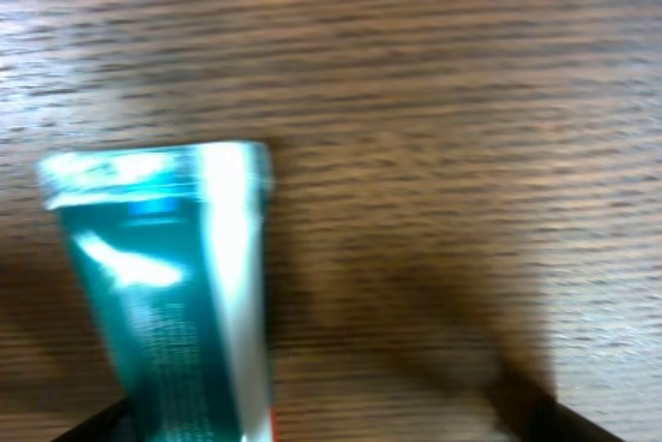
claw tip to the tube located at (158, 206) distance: 0.057 meters
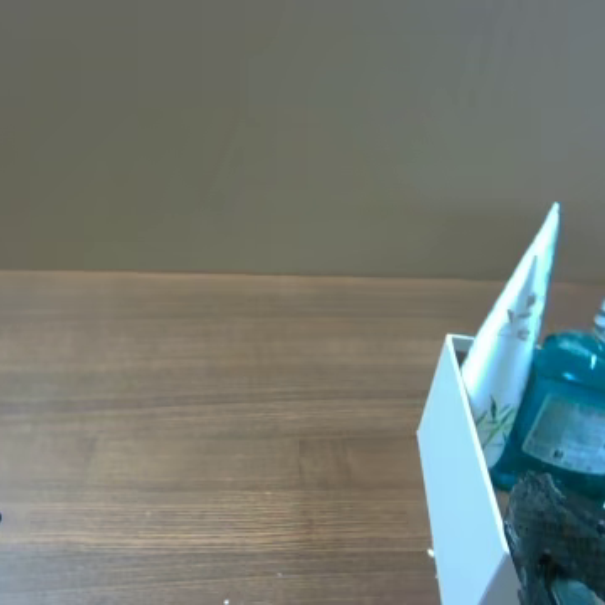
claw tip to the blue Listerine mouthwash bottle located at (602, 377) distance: 0.331 meters
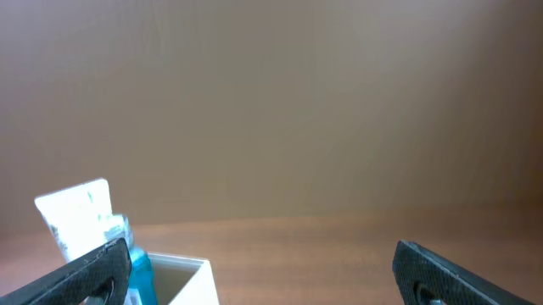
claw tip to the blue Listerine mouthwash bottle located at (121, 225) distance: 0.286 meters
